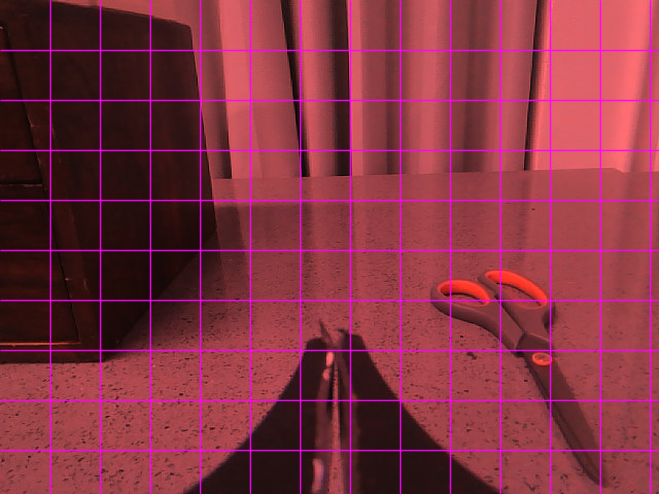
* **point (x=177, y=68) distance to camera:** 441 mm
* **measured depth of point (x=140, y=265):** 360 mm
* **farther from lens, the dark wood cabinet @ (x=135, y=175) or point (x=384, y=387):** the dark wood cabinet @ (x=135, y=175)
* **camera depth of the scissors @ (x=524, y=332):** 309 mm
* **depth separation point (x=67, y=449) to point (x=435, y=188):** 426 mm
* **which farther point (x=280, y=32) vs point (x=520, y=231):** point (x=280, y=32)
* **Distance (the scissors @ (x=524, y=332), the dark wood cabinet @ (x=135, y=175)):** 278 mm
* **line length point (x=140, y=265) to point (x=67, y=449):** 142 mm
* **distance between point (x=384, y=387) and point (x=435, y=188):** 602 mm
